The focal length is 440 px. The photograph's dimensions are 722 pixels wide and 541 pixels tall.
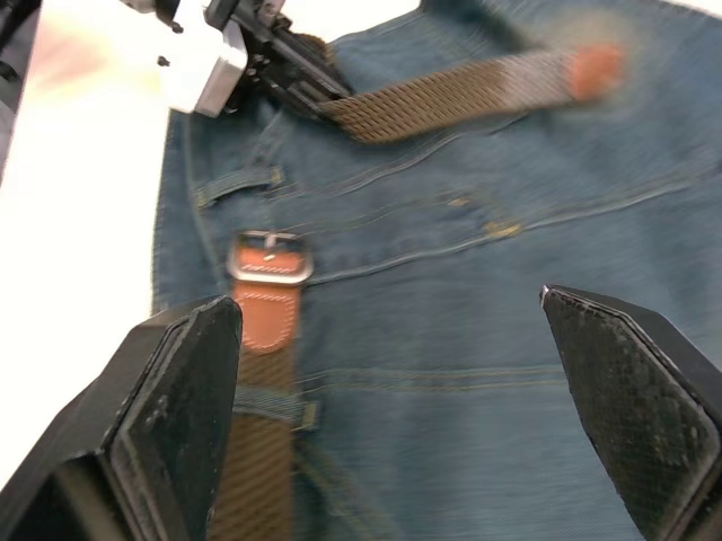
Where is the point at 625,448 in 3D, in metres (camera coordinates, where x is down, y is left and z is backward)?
(0.030, -0.044, -0.073)

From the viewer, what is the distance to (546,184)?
0.911 feet

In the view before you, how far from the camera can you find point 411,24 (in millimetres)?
385

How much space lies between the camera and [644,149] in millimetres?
286

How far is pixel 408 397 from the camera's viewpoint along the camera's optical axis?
209mm

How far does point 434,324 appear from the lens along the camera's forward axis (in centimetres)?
22.9

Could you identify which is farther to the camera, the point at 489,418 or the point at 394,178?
the point at 394,178

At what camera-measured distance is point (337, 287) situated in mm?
241

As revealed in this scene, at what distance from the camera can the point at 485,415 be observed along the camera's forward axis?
0.20 m

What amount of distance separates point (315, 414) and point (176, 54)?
0.21 meters

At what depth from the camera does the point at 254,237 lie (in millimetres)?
243

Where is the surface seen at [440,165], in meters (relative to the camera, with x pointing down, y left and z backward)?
(-0.066, -0.052, -0.287)

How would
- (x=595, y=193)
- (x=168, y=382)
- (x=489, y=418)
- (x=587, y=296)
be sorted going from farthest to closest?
(x=595, y=193) → (x=489, y=418) → (x=587, y=296) → (x=168, y=382)

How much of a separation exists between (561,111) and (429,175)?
111 millimetres

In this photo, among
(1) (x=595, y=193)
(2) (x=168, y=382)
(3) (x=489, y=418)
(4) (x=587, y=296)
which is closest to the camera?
(2) (x=168, y=382)

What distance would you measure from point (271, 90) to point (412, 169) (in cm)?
10.4

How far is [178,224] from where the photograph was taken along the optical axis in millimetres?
271

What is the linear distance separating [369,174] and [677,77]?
0.24 m

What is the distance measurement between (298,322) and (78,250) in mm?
171

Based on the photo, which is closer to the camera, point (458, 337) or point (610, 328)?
point (610, 328)

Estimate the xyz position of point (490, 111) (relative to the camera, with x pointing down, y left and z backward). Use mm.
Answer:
(-104, -86, -294)

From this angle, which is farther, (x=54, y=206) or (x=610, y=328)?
(x=54, y=206)

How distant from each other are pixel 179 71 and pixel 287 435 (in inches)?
8.30
